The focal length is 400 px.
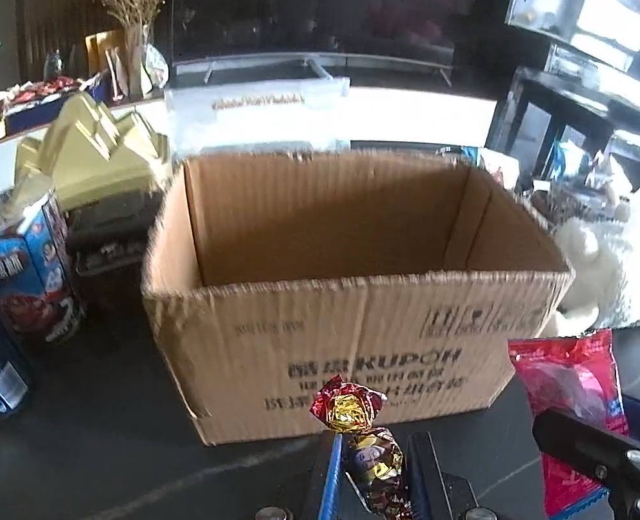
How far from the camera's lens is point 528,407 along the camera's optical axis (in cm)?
29.1

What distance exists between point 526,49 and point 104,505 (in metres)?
1.69

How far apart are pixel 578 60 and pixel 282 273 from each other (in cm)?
149.6

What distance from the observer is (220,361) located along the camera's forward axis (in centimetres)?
19.6

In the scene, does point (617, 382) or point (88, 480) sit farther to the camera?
point (88, 480)

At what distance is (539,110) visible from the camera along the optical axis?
5.674 ft

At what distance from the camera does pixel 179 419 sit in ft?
0.91

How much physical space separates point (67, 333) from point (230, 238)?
194mm

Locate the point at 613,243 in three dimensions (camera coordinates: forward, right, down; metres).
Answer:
(0.350, 0.318, -0.035)

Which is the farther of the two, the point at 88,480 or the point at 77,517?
the point at 88,480

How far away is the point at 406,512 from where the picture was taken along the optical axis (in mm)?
96

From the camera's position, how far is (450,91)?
1.40 meters

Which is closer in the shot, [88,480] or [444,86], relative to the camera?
[88,480]

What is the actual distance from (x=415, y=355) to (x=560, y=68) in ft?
4.87

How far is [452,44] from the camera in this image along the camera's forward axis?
1518 mm

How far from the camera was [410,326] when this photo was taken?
200 mm

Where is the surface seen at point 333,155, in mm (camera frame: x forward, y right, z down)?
(291, 8, -79)

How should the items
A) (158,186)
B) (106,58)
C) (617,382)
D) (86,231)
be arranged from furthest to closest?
(106,58), (158,186), (86,231), (617,382)

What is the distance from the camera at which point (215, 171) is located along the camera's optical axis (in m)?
0.28

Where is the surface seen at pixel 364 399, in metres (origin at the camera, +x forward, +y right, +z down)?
(0.124, 0.014, 0.046)

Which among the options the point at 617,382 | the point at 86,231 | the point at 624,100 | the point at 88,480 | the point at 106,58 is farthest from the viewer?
the point at 624,100

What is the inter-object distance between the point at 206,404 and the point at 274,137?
316 mm

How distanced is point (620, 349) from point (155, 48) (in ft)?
5.26
